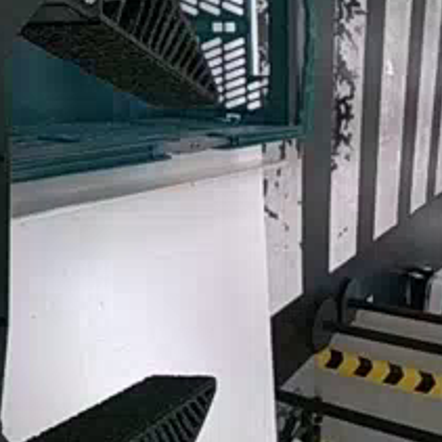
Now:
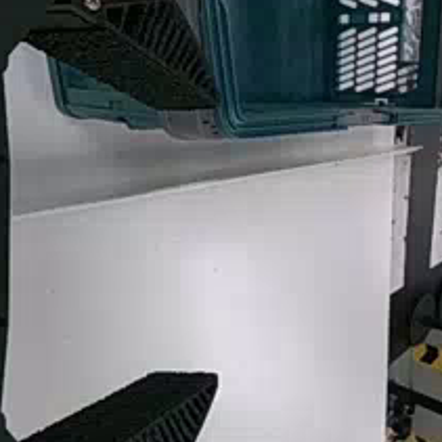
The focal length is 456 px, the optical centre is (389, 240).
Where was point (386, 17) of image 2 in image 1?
[231, 27]
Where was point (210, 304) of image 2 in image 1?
[32, 359]
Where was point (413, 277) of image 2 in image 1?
[312, 283]
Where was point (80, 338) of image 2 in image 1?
out of view
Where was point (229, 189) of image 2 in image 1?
[47, 223]
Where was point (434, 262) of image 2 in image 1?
[333, 266]
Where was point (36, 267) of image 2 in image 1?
out of view
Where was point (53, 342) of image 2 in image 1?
out of view
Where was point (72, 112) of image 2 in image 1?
out of view
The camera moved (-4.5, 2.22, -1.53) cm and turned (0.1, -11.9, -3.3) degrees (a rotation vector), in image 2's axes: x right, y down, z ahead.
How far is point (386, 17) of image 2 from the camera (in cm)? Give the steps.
Match in image 1: (231, 27)
Lens distortion: small
Corrected for the turn = (231, 27) rotated by (-0.1, 11.9, 3.3) degrees = (343, 32)
Parallax in x = 343 − 386 = -43 px
Pixels from centre = 343 − 389 = -46 px
Depth = (focal length × move right − pixels from centre × move ahead) ÷ parallax = (456 × (-4.5) − (-46) × (-1.53)) ÷ (-43) = (-2052 − 70.38) ÷ (-43) = -2122.38 ÷ (-43) = 49.4 cm
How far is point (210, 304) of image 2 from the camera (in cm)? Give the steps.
Match in image 1: (32, 359)
Lens distortion: too large to triangulate
Estimated depth ≈ 45.3 cm
